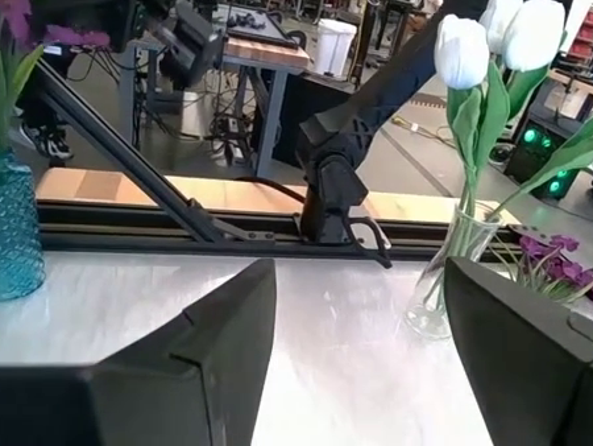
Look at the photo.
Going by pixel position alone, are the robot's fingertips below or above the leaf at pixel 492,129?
Below

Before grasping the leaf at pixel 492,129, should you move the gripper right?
Yes

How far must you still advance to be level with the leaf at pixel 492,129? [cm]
22.7

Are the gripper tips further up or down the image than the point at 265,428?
Up

